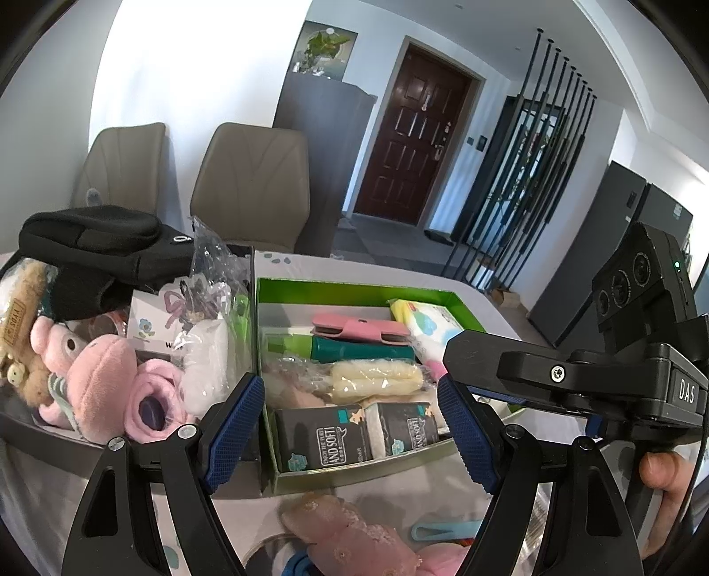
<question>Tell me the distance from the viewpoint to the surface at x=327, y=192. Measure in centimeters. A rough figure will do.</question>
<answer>110 cm</answer>
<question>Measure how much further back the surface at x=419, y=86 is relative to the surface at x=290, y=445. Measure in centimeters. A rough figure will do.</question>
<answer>176 cm</answer>
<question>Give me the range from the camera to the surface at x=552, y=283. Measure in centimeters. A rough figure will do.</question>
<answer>188 cm</answer>
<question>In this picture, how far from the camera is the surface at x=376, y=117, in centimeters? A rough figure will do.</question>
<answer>205 cm</answer>
